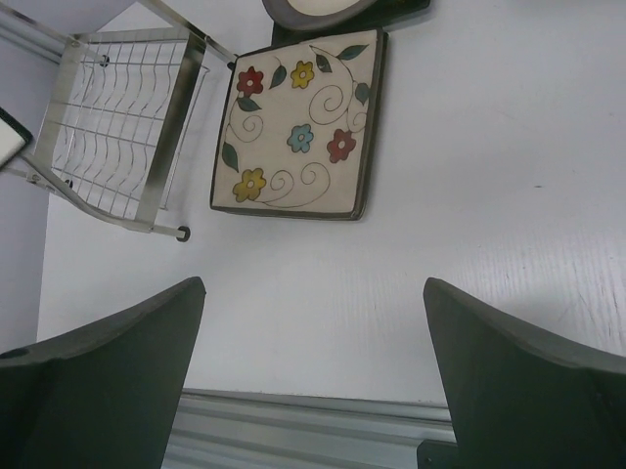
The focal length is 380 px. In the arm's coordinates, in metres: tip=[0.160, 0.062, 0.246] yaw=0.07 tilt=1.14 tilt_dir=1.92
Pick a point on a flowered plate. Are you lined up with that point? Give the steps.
Flowered plate: at (299, 122)
Spot straight below the gripper: (446, 297)
Error right in the picture ≈ -0.148 m
Error up in the picture ≈ 0.202 m
Picture right, in the arm's axes = (cos(yaw), sin(yaw)) = (cos(0.07), sin(0.07)) = (0.998, 0.070)
Picture up, in the arm's axes = (-sin(yaw), cos(yaw)) = (-0.070, 0.998)
Move = error right × picture right + error up × picture up = -0.148 × (0.998, 0.070) + 0.202 × (-0.070, 0.998) = (-0.162, 0.191) m
Goal = tip + move = (0.160, 0.062) + (-0.162, 0.191) = (-0.002, 0.253) m
Distance to move = √((-0.162)² + 0.191²) = 0.250 m
Lined up (within 0.02 m)? 0.250 ≥ 0.02, so no
